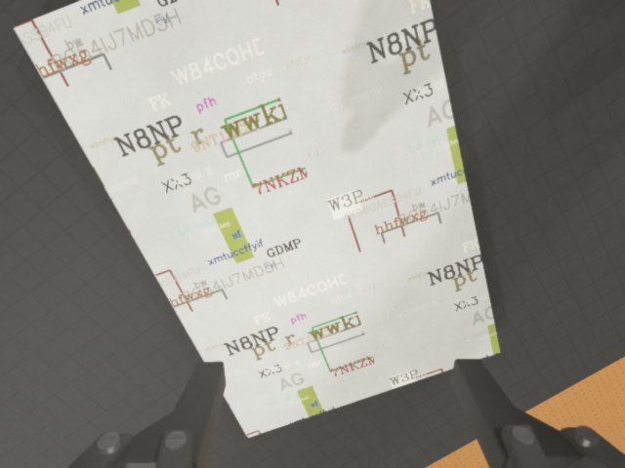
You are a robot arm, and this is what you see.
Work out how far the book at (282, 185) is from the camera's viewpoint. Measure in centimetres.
17.2 cm.

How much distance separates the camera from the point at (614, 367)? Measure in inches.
55.4 in.

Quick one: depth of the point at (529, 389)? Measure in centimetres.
24.6 cm.

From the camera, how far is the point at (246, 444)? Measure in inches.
9.5 in.

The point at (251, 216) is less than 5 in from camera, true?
No.

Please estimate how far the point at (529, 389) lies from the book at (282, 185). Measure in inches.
8.2 in.

